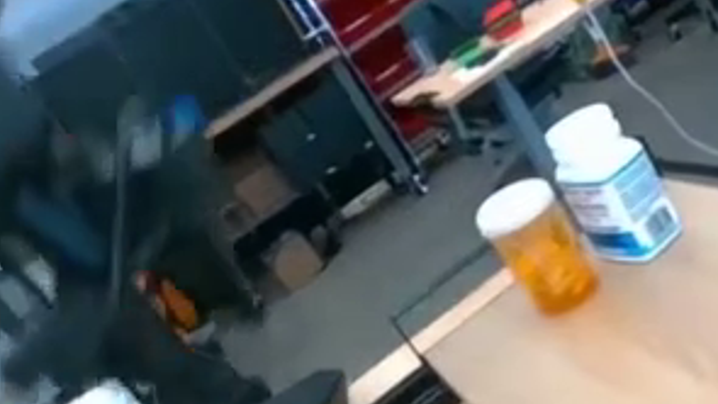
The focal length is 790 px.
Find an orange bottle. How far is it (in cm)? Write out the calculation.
Position in the image: (539, 247)
Opposite edges: (503, 187), (572, 308)
Apparent span = sqrt((572 - 503)**2 + (308 - 187)**2) = 139 px
Actual span ~ 7.8 cm
Distance = focal length * actual span / apparent span = 790 * 7.8 / 139 = 44.3 cm
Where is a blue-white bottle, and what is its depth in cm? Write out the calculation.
Position in the image: (614, 198)
Opposite edges: (575, 113), (648, 259)
Apparent span = sqrt((648 - 575)**2 + (259 - 113)**2) = 163 px
Actual span ~ 9.0 cm
Distance = focal length * actual span / apparent span = 790 * 9.0 / 163 = 43.6 cm
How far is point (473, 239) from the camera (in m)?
3.411
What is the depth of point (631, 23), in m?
4.443
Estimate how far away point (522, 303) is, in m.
0.480
